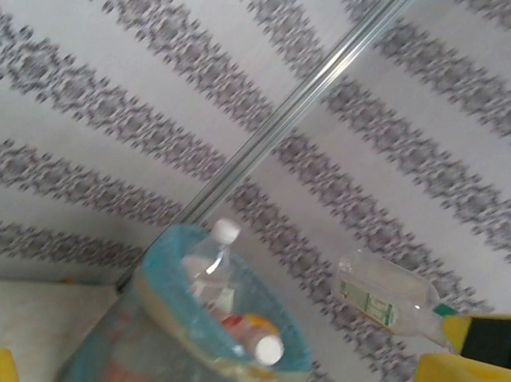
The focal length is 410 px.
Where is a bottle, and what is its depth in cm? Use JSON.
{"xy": [399, 299], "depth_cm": 42.8}
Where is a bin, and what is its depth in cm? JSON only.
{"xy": [158, 375], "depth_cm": 47.5}
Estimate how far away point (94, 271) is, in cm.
84.9
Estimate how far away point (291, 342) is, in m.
0.601
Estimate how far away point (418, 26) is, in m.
0.718
